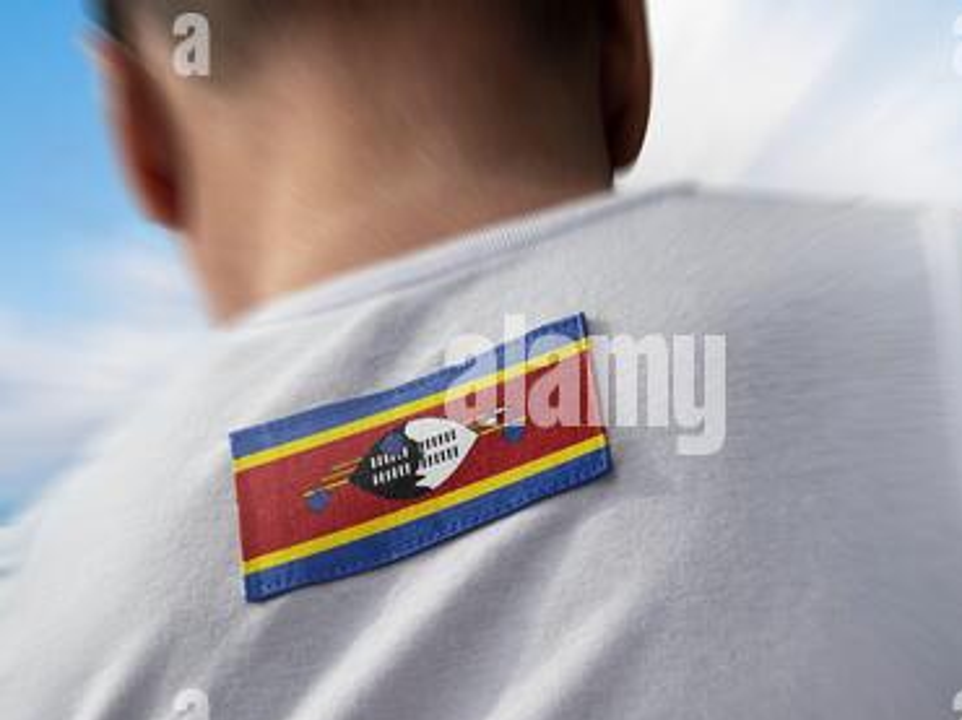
Report the depth difference of the spot at pixel (x=336, y=128) with respect to the spot at pixel (x=698, y=708). Tell me briefly. Answer: 80 mm, approximately.
Could you work out the distance between the spot at pixel (x=461, y=666) and the swaziland flag patch seen at (x=417, y=461)? Tell me briefly. Answer: Best guess: 59 mm.
how far is it the spot at pixel (x=698, y=708) to the spot at pixel (x=336, y=128)
Tell me briefly. Answer: Around 212 mm.
